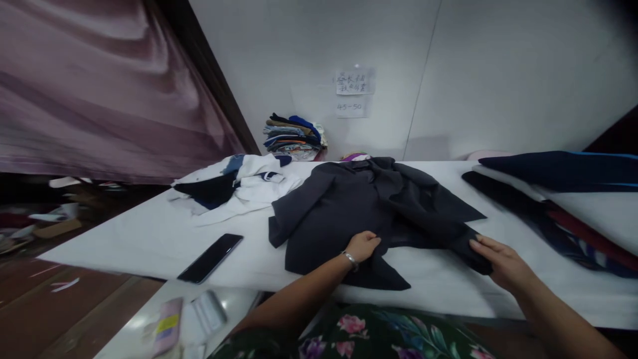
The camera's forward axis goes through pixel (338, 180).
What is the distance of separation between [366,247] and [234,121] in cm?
207.9

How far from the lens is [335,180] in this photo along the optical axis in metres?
0.681

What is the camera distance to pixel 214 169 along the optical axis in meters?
0.762

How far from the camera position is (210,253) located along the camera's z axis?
18.12 inches

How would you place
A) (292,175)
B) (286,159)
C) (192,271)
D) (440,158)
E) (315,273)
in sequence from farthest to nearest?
(440,158)
(286,159)
(292,175)
(192,271)
(315,273)

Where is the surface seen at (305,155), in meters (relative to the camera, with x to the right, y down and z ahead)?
(-0.269, -0.273, 1.275)

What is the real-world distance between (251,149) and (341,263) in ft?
6.459

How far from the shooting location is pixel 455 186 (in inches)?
26.33

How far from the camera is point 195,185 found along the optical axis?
706 mm

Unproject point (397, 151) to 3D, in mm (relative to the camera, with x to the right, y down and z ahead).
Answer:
(599, -383, 1570)

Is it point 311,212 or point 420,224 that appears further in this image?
point 311,212

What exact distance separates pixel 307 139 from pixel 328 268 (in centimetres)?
115.3

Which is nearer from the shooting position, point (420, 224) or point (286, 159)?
point (420, 224)

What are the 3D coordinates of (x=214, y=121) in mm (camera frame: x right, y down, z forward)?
(-1237, -780, 1550)

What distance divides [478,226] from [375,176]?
1.429 ft

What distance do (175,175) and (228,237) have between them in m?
1.338

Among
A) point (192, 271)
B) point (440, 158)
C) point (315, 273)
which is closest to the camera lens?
point (315, 273)

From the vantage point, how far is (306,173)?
0.876m

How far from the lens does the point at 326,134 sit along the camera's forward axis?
1.491 meters

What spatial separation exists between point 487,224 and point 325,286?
1.779ft

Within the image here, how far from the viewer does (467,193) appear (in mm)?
628

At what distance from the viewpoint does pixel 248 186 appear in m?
0.682

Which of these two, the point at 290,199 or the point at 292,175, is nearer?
the point at 290,199
